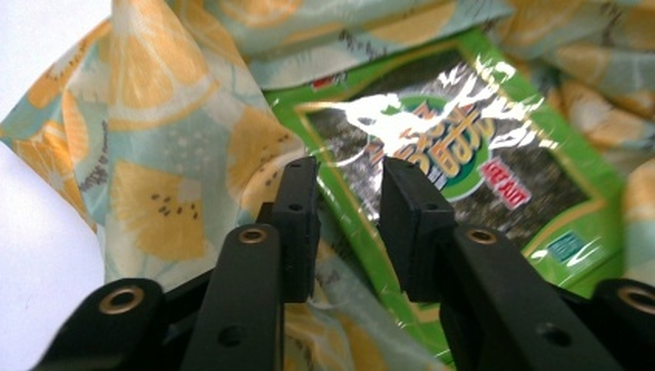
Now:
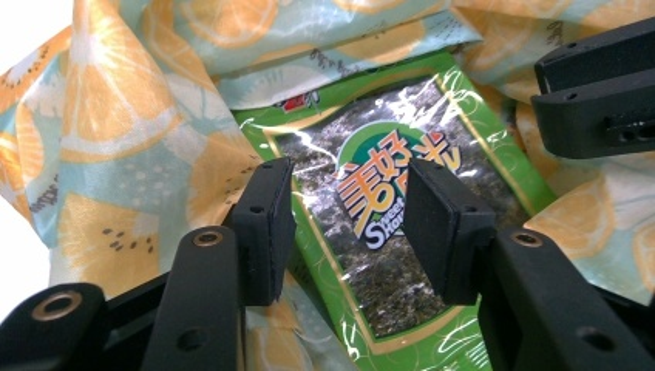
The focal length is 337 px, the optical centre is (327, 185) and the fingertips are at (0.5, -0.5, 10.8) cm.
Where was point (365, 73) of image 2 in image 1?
[393, 54]
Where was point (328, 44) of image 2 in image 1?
[357, 24]
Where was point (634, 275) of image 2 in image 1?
out of view
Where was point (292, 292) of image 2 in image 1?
[332, 263]
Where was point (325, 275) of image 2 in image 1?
[364, 245]
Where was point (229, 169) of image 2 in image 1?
[265, 136]
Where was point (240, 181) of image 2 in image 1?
[275, 149]
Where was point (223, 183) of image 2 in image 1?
[260, 150]
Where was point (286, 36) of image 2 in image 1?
[315, 15]
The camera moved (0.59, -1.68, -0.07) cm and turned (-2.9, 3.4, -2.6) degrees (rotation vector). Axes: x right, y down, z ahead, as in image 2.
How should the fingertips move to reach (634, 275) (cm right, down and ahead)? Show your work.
In image 1: out of view, so can't triangulate
Depth by eye: about 11.3 cm
Right of the camera = (x - centre x) * depth / focal length = (634 - 327) * 11.3 / 337 = 10.3 cm
Down from the camera = (y - centre y) * depth / focal length = (275 - 185) * 11.3 / 337 = 3.0 cm
From the fingertips = (right, down, depth) - fingertips = (10.3, 3.0, 11.3) - (0.5, -0.5, 10.8) = (9.8, 3.5, 0.5) cm
Between the fingers? no
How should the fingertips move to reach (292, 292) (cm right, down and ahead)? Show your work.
In image 1: (332, 263)
Lens distortion: small
With the camera's turn undone = (332, 263) rotated by (2.9, -3.4, 2.6) degrees = (309, 245)
Parallax in y = 245 - 292 = -47 px
Pixels from centre = 245 - 185 = 60 px
Depth = (focal length * move down - pixels from centre * move ahead) / parallax = (337 * (-1.68) - 60 * (-0.07)) / (-47) = (-566.16 - (-4.2)) / (-47) = -561.96 / (-47) = 12.0 cm
Right of the camera = (x - centre x) * depth / focal length = (292 - 327) * 12.0 / 337 = -1.2 cm
Down from the camera = (y - centre y) * depth / focal length = (292 - 185) * 12.0 / 337 = 3.8 cm
From the fingertips = (right, down, depth) - fingertips = (-1.2, 3.8, 12.0) - (0.5, -0.5, 10.8) = (-1.7, 4.3, 1.2) cm
Between the fingers? no
